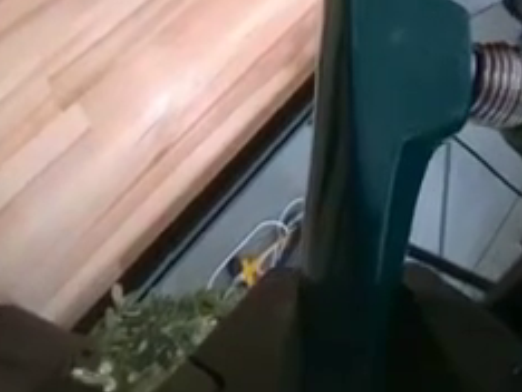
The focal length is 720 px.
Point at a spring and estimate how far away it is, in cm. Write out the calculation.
Pixel: (503, 81)
Endpoints: (505, 128), (511, 46)
Span in the image = sqrt((511 - 505)**2 + (128 - 46)**2) = 82 px
Physical span ~ 1.1 cm
Distance = focal length * physical span / span in the image = 720 * 1.1 / 82 = 9.7 cm
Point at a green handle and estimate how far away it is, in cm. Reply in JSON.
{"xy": [355, 190], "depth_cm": 9.0}
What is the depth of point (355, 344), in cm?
9.3
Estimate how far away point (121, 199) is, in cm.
49.4
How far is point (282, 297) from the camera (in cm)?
9.1
